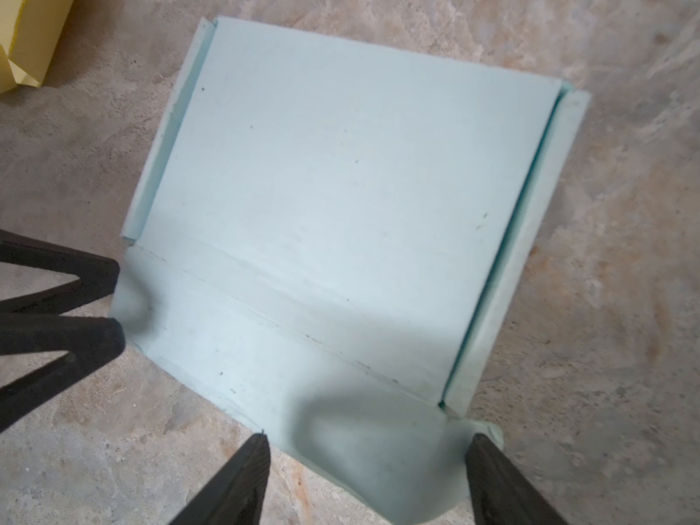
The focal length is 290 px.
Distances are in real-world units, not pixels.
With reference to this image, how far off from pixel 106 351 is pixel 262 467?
0.256 ft

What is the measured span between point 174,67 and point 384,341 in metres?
0.216

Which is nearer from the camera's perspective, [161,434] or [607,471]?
[607,471]

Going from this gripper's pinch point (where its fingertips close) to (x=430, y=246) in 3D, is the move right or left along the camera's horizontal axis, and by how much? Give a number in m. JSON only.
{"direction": "right", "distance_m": 0.024}

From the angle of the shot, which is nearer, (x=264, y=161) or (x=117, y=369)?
(x=264, y=161)

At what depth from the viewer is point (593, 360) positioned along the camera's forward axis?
0.111m

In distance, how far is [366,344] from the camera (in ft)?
0.321

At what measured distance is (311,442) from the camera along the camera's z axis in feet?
0.329

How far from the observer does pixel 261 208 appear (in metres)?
0.120

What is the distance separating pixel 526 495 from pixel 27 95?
15.03 inches

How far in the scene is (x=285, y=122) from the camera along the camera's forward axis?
0.123 meters

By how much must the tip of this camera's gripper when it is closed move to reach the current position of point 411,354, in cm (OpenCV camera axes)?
(1.7, -2.9, 0.2)

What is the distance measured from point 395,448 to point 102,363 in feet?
0.374

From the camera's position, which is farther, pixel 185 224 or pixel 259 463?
pixel 185 224

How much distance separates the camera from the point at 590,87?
0.416ft

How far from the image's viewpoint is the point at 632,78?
122 millimetres

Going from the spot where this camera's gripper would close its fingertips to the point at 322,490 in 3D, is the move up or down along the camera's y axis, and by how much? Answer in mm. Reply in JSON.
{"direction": "down", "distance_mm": 46}

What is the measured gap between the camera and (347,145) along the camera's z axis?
0.113 m

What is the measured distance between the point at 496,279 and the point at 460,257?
0.041ft

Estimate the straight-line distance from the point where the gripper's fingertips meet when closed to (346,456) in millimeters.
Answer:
7

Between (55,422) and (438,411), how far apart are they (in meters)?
0.250

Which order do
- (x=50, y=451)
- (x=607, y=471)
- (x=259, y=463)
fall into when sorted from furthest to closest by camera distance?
(x=50, y=451)
(x=607, y=471)
(x=259, y=463)

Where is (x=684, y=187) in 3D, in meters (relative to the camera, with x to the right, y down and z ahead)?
(0.130, -0.027, 0.111)

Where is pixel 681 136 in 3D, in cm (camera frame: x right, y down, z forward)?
(13.0, -4.6, 11.4)

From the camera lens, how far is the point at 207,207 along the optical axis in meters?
0.128

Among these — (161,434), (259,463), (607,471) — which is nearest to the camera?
(259,463)

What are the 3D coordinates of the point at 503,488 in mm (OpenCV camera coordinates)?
(36, 50, 65)
